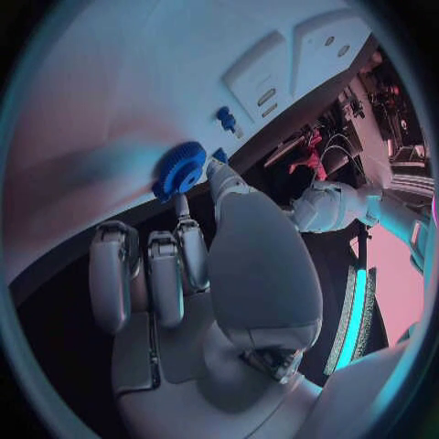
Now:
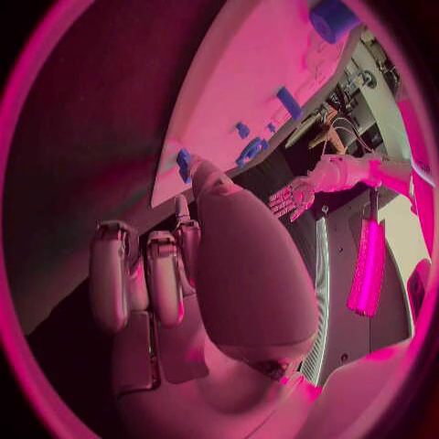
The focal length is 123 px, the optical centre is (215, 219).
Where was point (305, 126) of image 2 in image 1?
[286, 148]
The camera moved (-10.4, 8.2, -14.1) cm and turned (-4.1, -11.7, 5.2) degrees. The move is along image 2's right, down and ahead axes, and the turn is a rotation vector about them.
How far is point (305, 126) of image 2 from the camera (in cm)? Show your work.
Match in image 1: (286, 148)
Lens distortion: too large to triangulate
Depth ≈ 111.7 cm
